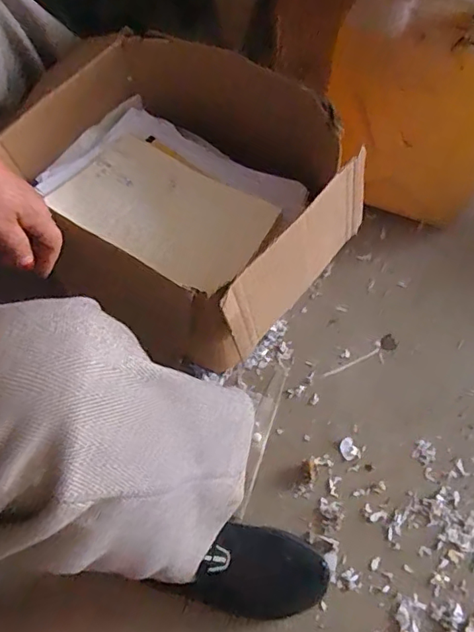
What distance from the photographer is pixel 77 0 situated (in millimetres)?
1010

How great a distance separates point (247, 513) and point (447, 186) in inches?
19.66

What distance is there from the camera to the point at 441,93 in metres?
0.568

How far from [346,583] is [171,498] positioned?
361mm

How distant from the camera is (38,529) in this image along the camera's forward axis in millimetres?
283

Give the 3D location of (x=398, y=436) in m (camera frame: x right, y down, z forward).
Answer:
(0.217, 0.161, 0.694)

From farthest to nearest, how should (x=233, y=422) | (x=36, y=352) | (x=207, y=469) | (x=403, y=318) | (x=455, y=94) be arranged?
(x=403, y=318)
(x=455, y=94)
(x=233, y=422)
(x=207, y=469)
(x=36, y=352)

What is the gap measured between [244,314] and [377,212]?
15.43 inches

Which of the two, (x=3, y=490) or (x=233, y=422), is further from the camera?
(x=233, y=422)

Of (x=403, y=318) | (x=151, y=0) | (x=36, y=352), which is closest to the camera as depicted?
(x=36, y=352)

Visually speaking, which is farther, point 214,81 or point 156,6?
point 156,6

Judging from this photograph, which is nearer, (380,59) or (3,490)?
(3,490)

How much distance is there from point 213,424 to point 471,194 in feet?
1.502

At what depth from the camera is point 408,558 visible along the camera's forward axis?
0.643 metres

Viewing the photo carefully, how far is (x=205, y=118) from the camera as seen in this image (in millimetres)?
705

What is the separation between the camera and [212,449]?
0.457 metres

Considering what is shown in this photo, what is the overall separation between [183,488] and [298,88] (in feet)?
1.531

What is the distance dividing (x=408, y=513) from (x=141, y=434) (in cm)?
47.9

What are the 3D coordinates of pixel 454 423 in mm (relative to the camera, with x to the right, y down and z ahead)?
(293, 144, 695)

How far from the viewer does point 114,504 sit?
318mm

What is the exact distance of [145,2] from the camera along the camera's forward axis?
39.67 inches

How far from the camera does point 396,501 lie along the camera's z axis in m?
0.666

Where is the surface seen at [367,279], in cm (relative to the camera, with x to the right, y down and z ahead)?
(20.4, -5.7, 79.1)
